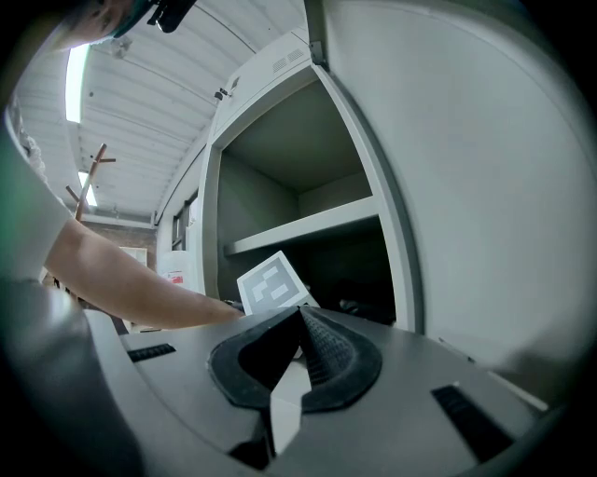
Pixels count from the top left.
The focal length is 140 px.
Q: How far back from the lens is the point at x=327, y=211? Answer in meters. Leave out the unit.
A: 0.160
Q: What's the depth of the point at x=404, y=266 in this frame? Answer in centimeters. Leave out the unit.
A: 6.8
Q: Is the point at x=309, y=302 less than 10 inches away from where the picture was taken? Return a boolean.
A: True
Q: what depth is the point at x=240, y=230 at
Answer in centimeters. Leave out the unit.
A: 28.9
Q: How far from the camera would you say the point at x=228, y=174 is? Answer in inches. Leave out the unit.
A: 11.1
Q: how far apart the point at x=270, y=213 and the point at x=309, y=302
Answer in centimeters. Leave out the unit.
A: 32.8
